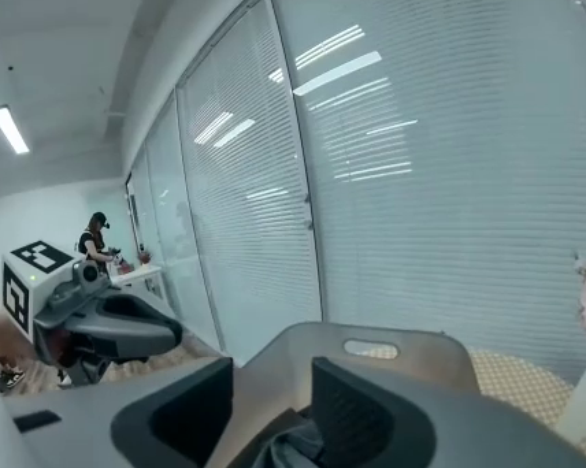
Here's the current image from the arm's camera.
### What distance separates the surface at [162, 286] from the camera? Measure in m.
Roughly 2.160 metres.

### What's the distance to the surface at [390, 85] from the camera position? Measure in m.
That's 0.567 metres.

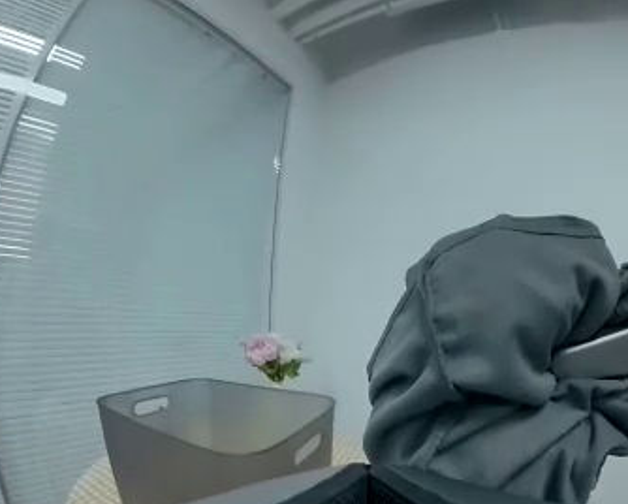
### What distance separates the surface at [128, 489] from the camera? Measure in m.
Roughly 0.330 metres.

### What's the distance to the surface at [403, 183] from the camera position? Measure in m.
That's 1.337 metres.

